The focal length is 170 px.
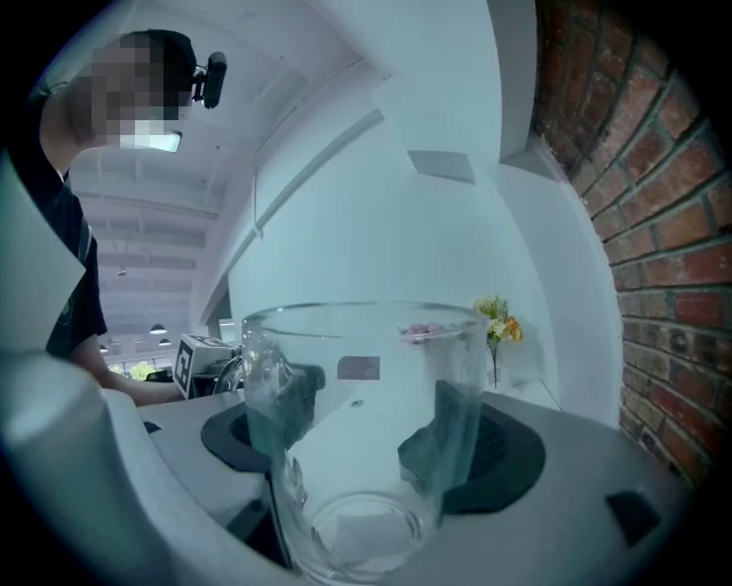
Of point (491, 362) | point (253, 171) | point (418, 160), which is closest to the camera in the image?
point (491, 362)

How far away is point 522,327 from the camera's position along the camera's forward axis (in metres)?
0.420

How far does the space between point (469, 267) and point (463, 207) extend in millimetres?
216

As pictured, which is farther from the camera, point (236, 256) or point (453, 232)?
point (236, 256)

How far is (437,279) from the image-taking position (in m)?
0.578

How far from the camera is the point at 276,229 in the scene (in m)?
1.160

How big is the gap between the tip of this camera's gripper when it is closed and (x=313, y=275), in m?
0.872

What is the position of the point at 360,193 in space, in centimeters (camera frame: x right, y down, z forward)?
(-2.3, -48.7, 75.7)

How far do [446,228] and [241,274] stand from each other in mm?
1829

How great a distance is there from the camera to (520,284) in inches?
16.67

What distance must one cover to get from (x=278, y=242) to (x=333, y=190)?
0.563 meters

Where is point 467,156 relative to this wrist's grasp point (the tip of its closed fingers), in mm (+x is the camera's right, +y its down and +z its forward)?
(309, -467, 279)

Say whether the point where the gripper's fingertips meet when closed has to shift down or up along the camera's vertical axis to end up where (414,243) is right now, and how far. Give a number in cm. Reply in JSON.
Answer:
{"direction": "up", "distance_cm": 25.0}

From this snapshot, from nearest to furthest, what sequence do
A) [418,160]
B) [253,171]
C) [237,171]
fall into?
[418,160], [253,171], [237,171]

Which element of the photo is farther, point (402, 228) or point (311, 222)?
point (311, 222)

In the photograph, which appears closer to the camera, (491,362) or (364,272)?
(491,362)

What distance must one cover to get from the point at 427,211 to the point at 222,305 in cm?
368.1

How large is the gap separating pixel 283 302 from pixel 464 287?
1.047m

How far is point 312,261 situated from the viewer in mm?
924

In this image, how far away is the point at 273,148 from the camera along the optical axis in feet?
3.970

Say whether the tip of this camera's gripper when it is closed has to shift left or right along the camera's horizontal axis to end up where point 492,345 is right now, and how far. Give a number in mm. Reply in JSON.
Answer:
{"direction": "right", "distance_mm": 362}

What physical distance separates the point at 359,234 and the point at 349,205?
176 millimetres

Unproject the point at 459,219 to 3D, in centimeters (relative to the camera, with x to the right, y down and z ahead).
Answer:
(32.8, -26.7, 53.2)

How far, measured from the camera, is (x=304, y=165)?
3.010 ft

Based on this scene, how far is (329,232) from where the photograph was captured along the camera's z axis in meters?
0.856

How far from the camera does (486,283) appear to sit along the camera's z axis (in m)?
0.488

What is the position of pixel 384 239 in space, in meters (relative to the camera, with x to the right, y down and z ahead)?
(0.079, -0.229, 0.689)
